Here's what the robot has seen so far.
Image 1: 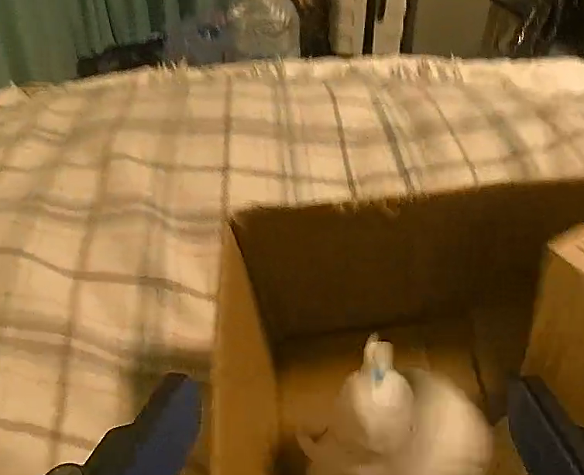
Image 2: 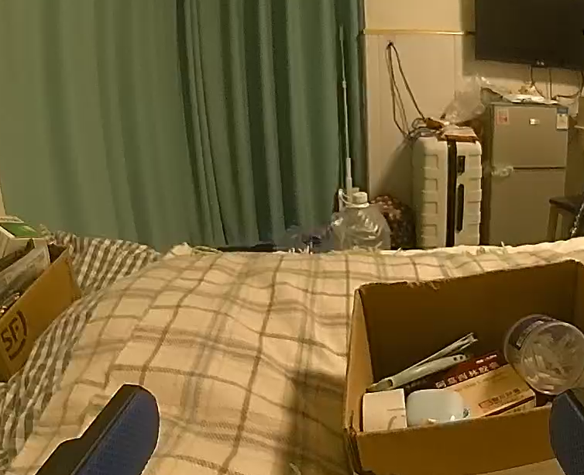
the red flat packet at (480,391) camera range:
35.8 centimetres
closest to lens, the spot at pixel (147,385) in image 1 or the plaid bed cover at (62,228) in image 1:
The spot at pixel (147,385) in image 1
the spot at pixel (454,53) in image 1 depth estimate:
186.7 centimetres
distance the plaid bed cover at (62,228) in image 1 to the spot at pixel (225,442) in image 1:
20.0 centimetres
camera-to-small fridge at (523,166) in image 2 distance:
197.4 centimetres
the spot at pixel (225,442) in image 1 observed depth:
14.5 centimetres
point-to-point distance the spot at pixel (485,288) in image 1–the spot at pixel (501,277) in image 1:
1.2 centimetres
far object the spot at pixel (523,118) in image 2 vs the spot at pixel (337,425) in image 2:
The spot at pixel (523,118) in image 2
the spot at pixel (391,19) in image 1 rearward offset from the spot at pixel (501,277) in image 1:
148.3 centimetres
